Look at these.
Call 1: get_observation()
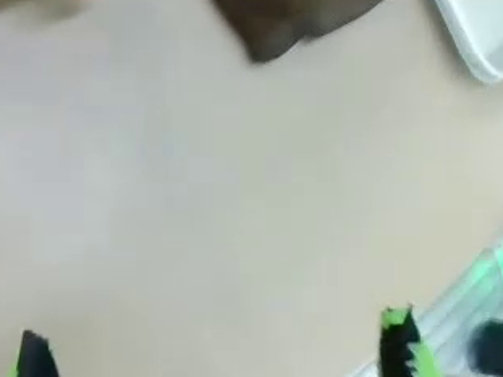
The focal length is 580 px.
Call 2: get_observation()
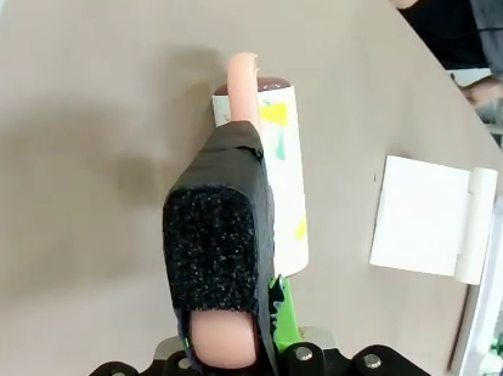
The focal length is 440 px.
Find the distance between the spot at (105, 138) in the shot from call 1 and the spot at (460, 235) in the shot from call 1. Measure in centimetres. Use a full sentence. A string stretched from the spot at (105, 138) in the shot from call 1 to the spot at (460, 235) in the shot from call 1 would measure 35.0 cm.
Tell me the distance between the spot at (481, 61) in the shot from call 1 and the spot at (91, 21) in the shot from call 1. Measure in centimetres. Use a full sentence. The straight-line distance between the spot at (481, 61) in the shot from call 1 and the spot at (91, 21) in the shot from call 1 is 36.8 cm.
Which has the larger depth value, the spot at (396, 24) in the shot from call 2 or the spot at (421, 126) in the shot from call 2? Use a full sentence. Of the spot at (396, 24) in the shot from call 2 and the spot at (421, 126) in the shot from call 2, the more remote from the camera is the spot at (421, 126) in the shot from call 2.
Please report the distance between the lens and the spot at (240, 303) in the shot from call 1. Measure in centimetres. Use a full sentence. Relative to the camera, the spot at (240, 303) in the shot from call 1 sits at a depth of 40.9 cm.
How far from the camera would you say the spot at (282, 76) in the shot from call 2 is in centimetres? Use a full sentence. Along the camera's viewing axis, the spot at (282, 76) in the shot from call 2 is 27.6 cm out.
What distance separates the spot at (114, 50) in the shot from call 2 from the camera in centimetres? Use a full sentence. Measured from the camera, the spot at (114, 50) in the shot from call 2 is 18.8 cm away.
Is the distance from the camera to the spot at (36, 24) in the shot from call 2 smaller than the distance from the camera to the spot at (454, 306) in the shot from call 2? Yes
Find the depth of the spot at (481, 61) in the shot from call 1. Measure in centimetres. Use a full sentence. The range from the camera to the spot at (481, 61) in the shot from call 1 is 52.8 cm.
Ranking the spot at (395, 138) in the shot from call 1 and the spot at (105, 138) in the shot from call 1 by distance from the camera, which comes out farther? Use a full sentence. Comparing the spot at (105, 138) in the shot from call 1 and the spot at (395, 138) in the shot from call 1, the more distant object is the spot at (395, 138) in the shot from call 1.
